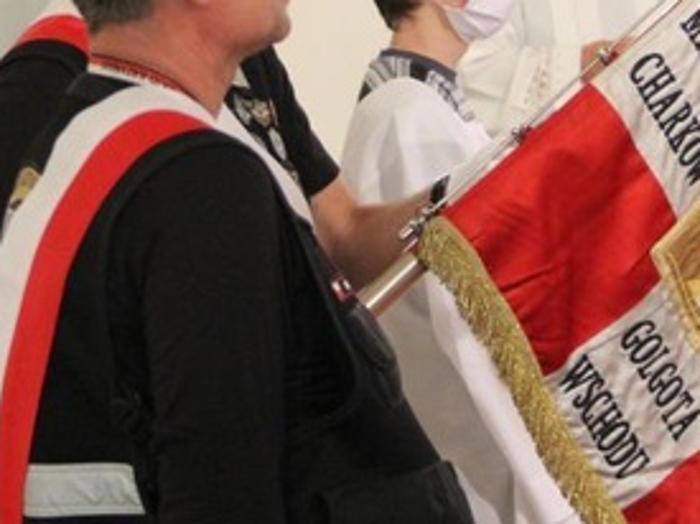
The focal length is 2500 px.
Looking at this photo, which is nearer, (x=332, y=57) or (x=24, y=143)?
(x=24, y=143)

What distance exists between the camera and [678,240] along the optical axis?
3.60 meters

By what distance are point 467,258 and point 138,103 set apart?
1276mm

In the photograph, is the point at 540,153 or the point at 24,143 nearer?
the point at 24,143

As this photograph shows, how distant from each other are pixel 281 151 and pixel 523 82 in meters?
5.25

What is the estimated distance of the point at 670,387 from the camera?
3.59m

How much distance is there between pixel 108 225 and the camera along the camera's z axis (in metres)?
2.26

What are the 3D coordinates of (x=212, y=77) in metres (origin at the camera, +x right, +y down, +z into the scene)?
(-0.13, -0.18, 2.41)

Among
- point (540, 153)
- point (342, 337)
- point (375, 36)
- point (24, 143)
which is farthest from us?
point (375, 36)

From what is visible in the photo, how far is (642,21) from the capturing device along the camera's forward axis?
12.2ft

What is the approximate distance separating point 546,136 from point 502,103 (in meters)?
4.90

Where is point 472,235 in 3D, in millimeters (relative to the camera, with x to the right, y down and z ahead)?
(173, -38, 3538)

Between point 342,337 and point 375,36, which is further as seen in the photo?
point 375,36

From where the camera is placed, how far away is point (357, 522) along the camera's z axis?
7.61ft

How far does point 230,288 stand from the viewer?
7.18 feet

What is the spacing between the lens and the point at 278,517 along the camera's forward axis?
2.20 m

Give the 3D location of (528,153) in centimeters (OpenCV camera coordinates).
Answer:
(25, -15, 356)

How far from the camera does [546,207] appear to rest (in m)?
3.57

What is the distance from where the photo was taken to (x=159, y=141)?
2259mm

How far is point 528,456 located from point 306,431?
5.24ft

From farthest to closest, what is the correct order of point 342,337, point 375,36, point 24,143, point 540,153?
point 375,36, point 540,153, point 24,143, point 342,337

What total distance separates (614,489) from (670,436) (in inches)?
4.4

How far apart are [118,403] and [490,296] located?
52.9 inches
